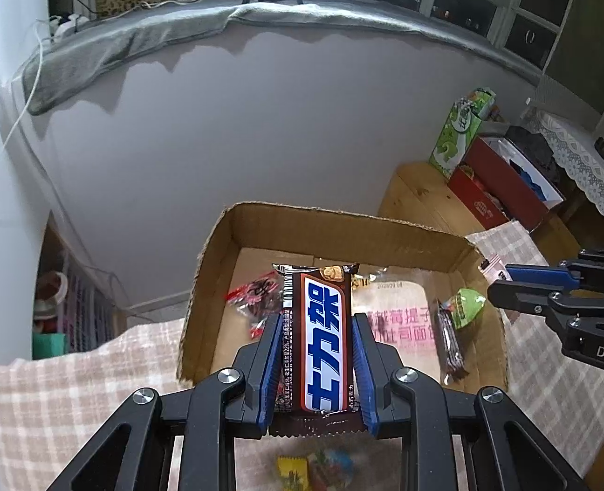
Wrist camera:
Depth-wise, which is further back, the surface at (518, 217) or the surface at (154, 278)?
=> surface at (154, 278)
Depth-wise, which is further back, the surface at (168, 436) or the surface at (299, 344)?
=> surface at (299, 344)
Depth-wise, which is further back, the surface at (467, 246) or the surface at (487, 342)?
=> surface at (467, 246)
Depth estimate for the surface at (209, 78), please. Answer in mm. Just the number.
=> 447
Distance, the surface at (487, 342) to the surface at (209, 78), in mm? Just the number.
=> 577
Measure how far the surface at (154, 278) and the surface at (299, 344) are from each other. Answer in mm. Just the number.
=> 853
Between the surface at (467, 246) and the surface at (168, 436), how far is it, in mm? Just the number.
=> 297
